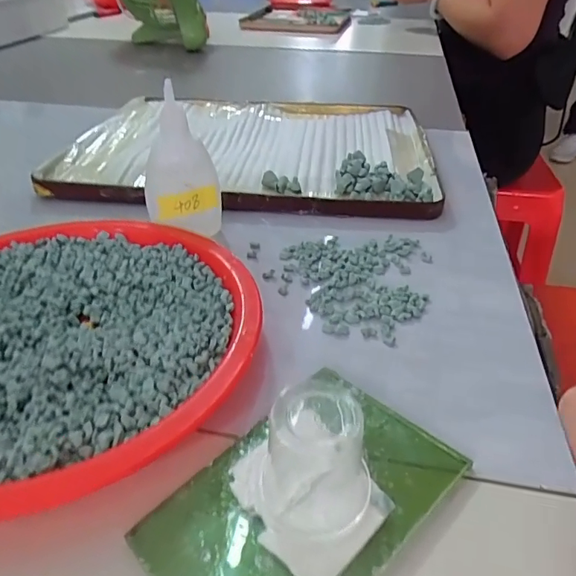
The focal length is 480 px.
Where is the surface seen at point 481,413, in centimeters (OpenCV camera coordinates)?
(7.9, 5.2, 19.7)

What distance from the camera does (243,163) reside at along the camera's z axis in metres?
0.401

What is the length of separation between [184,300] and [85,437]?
8.5 cm

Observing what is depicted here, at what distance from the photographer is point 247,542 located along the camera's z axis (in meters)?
0.147

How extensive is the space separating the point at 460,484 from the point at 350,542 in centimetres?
4.9

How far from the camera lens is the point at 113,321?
0.235 metres

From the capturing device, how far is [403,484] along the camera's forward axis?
0.166 metres

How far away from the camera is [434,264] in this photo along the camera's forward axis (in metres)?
0.283

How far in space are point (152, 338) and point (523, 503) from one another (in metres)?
0.155

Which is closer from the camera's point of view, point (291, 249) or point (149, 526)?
point (149, 526)

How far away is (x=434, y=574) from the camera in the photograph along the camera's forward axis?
14.6cm

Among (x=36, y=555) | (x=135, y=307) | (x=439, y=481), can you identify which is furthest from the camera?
(x=135, y=307)

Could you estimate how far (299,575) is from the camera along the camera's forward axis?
14.0 cm

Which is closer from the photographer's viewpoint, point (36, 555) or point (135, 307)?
point (36, 555)

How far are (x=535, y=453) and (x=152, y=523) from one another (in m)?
0.140

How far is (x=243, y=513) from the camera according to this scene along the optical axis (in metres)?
0.155

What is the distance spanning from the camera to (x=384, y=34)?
1039mm

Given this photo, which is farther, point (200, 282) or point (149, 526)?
point (200, 282)

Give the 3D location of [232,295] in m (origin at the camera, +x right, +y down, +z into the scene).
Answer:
(-0.027, 0.004, 0.234)

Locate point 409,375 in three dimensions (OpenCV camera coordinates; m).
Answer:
(0.055, 0.039, 0.214)

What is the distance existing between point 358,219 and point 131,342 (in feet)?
0.603

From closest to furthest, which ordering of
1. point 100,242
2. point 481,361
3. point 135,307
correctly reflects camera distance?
point 481,361 < point 135,307 < point 100,242

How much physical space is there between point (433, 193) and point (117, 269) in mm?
214
